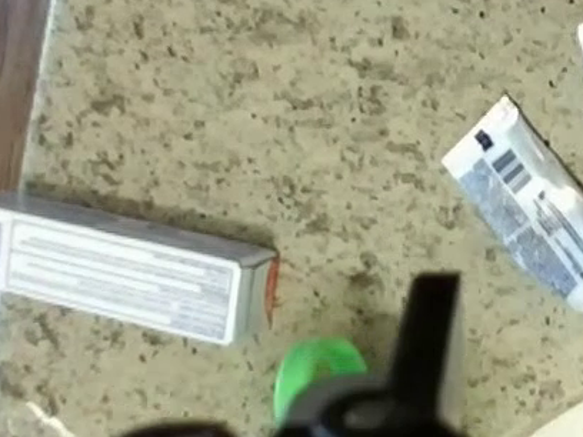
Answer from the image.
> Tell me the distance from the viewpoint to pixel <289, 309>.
44.7 cm
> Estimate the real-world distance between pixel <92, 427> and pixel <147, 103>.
14.6 cm
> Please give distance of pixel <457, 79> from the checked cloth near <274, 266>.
checked cloth not visible
